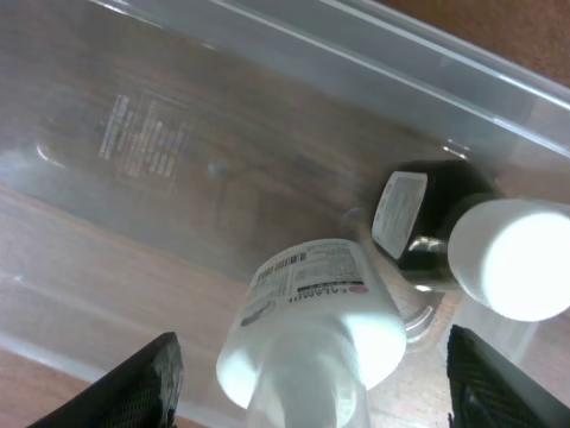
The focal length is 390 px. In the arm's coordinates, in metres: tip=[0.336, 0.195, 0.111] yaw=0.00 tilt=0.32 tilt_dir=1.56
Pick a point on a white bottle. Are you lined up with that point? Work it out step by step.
White bottle: pixel (315, 346)
Spot straight below the gripper: (299, 312)
Error right in the picture ≈ 0.005 m
Error up in the picture ≈ -0.005 m
Picture right, in the arm's axes = (cos(yaw), sin(yaw)) = (cos(0.00), sin(0.00)) = (1.000, 0.000)
Picture up, in the arm's axes = (-sin(yaw), cos(yaw)) = (0.000, 1.000)
Move = error right * picture right + error up * picture up = 0.005 * (1.000, 0.000) + (-0.005) * (0.000, 1.000) = (0.005, -0.005) m
New position = tip + move = (0.336, 0.195) + (0.005, -0.005) = (0.341, 0.190) m
Distance to move = sqrt(0.005^2 + (-0.005)^2) = 0.007 m
Lined up (within 0.02 m)? 0.007 < 0.02, so yes
